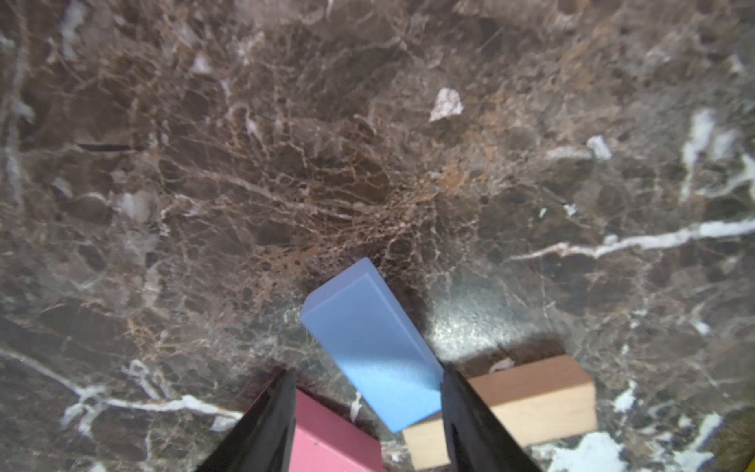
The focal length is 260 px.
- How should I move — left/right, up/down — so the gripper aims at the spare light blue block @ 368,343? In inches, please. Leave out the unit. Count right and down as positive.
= [+0.0, -0.6]
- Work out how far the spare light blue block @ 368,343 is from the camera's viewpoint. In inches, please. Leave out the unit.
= 3.6
